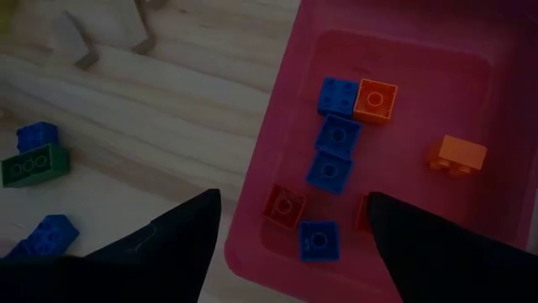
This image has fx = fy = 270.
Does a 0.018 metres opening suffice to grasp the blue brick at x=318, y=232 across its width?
No.
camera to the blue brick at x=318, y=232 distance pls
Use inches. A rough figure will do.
The blue brick at x=318, y=232 sits about 9 inches away.
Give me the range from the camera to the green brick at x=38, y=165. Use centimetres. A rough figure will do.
Approximately 30 centimetres.
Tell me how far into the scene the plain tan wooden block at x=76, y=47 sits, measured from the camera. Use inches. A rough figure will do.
Estimated at 13 inches.
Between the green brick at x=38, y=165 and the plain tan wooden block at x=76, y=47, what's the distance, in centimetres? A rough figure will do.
15 centimetres or so.
